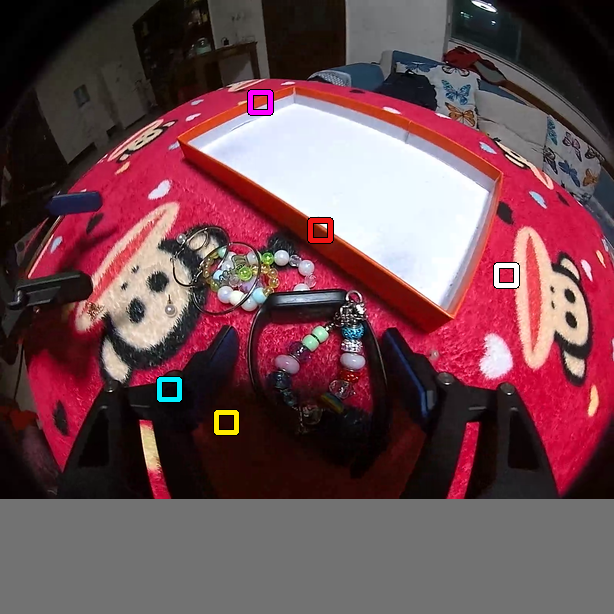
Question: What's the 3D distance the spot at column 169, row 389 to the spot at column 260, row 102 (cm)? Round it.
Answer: 33 cm

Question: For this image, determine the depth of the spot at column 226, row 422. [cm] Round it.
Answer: 10 cm

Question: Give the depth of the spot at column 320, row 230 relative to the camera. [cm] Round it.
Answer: 13 cm

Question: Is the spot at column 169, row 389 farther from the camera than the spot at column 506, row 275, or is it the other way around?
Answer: the spot at column 506, row 275

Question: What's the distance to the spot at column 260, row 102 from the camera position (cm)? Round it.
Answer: 26 cm

